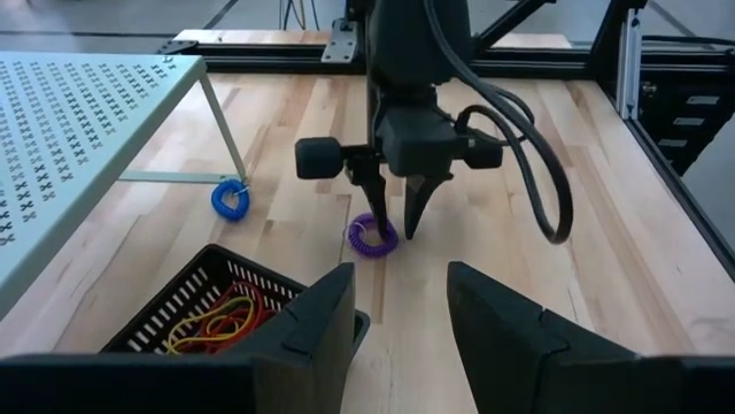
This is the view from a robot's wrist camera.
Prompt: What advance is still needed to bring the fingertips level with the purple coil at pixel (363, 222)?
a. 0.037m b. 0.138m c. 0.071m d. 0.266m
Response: d

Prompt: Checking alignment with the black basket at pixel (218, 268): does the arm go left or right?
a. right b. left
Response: b

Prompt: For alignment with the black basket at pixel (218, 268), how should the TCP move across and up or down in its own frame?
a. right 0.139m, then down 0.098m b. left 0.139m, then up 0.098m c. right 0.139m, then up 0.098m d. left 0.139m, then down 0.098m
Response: d

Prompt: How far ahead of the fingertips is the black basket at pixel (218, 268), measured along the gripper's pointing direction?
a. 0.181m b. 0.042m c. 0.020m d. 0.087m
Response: a

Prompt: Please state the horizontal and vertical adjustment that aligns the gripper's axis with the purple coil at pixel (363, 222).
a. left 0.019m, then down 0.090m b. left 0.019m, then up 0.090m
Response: a

